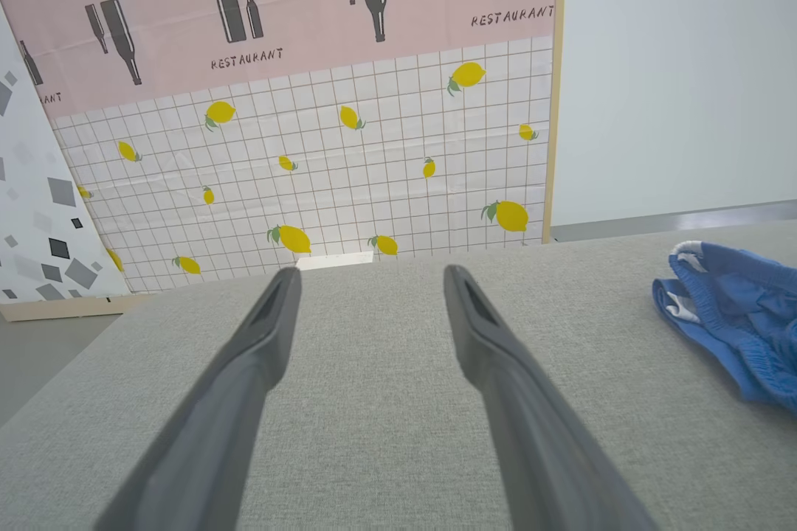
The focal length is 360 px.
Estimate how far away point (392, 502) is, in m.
0.201
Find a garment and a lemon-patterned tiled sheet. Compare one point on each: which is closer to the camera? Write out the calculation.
Garment: at (747, 304), depth ~ 23.7 cm
Lemon-patterned tiled sheet: at (376, 155), depth ~ 89.6 cm
Comparison: 23.7 < 89.6
Answer: garment
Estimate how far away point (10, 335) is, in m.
1.211
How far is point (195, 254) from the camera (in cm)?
106.6
